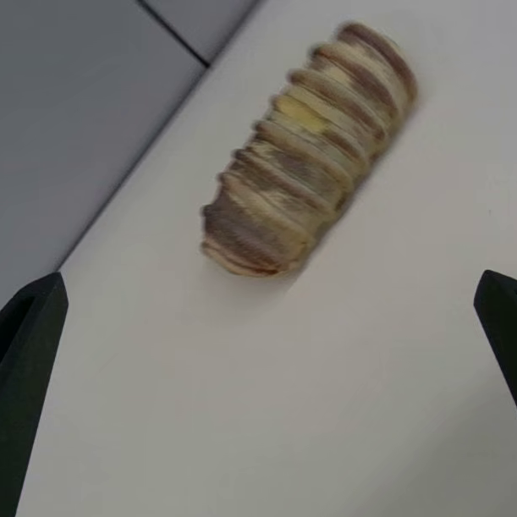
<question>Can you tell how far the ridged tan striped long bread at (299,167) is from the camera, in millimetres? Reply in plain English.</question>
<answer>The ridged tan striped long bread at (299,167) lies at roughly 285 millimetres from the camera.</answer>
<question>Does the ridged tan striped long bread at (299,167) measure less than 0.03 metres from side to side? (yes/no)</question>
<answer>No</answer>
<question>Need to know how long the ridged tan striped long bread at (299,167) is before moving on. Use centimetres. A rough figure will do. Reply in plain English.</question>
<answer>The longest measurement of the ridged tan striped long bread at (299,167) is around 14 centimetres.</answer>
